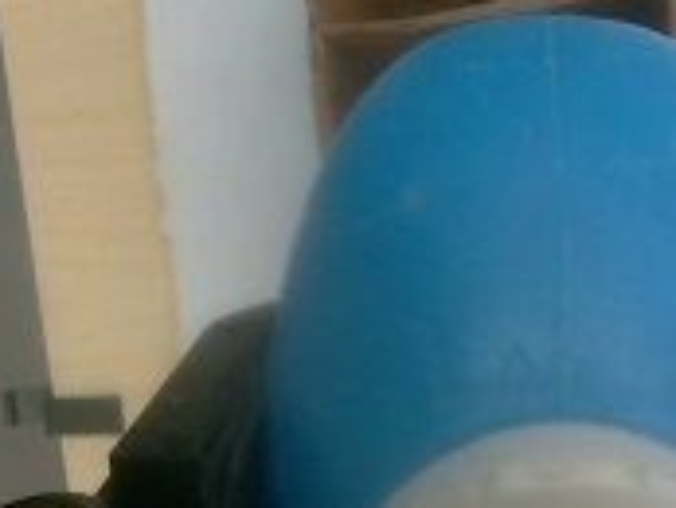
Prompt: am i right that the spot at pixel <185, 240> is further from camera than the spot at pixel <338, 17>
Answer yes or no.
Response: Yes.

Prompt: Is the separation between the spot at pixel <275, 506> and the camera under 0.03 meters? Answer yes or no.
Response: No.

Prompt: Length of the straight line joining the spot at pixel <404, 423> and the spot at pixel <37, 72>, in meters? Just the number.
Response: 0.435

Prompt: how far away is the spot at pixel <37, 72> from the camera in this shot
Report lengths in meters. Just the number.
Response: 0.462

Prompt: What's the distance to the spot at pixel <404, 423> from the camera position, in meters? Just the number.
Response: 0.070

